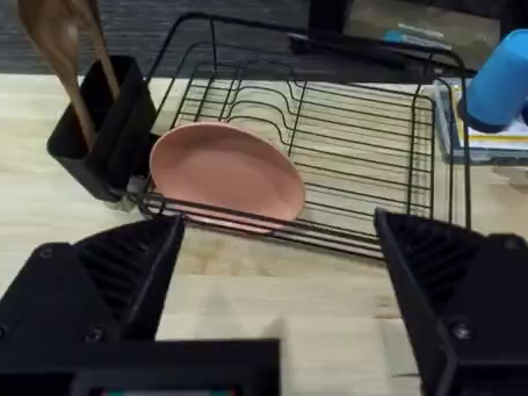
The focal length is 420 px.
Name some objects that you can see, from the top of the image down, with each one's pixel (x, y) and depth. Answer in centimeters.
black utensil holder: [123, 126], 49.4 cm
black wire dish rack: [360, 141], 61.1 cm
pink oval plate: [224, 165], 47.1 cm

